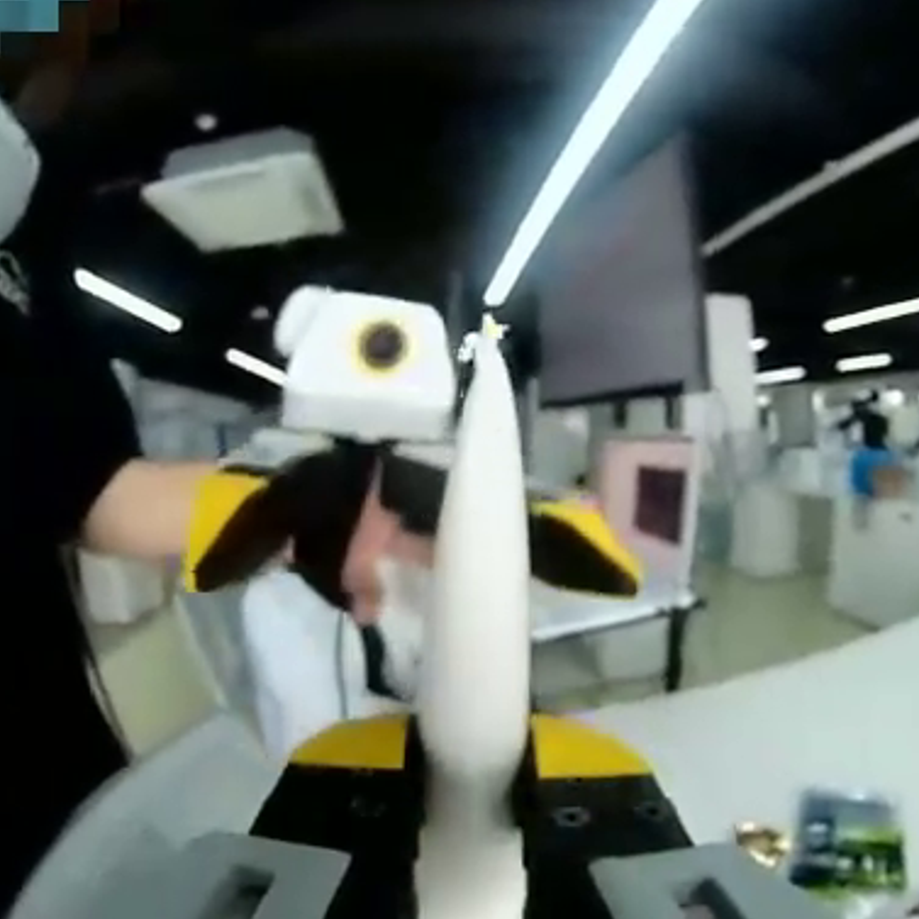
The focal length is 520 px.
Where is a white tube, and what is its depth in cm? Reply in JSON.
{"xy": [474, 681], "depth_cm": 10.0}
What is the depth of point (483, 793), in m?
0.094
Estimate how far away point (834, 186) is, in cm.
245.9
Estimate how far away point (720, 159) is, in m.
2.494
